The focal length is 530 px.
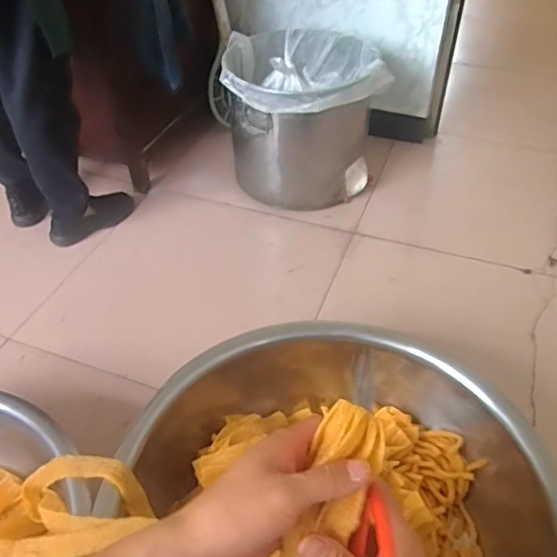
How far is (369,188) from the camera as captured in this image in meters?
1.551

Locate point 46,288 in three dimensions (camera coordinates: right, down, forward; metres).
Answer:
(-0.558, 0.023, 1.264)

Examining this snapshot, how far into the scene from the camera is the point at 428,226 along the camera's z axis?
4.818ft

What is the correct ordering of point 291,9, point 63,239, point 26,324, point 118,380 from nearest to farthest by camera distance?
point 118,380 < point 26,324 < point 63,239 < point 291,9

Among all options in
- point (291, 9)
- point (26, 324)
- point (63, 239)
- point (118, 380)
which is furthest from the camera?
point (291, 9)

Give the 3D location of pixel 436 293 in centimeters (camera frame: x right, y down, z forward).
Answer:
(37.9, 3.5, 125.8)

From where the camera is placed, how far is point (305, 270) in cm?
130.5

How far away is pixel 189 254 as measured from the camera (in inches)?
53.29

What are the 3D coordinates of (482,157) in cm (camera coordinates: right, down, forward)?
(68.2, -40.3, 175.4)

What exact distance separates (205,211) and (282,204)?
0.219 meters

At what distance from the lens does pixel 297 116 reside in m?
1.271

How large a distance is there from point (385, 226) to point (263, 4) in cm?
78.8

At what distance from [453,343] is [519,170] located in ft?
2.653

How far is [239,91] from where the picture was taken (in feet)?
4.141

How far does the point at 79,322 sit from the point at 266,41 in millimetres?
895

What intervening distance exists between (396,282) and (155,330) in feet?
1.907

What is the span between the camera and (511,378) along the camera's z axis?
3.553 ft

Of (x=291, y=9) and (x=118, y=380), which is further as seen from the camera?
(x=291, y=9)

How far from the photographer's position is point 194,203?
1.508m

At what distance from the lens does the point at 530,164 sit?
171.5 cm

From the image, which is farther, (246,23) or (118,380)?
(246,23)

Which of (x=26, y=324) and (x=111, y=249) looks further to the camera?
(x=111, y=249)

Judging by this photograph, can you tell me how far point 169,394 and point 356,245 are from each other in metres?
0.719
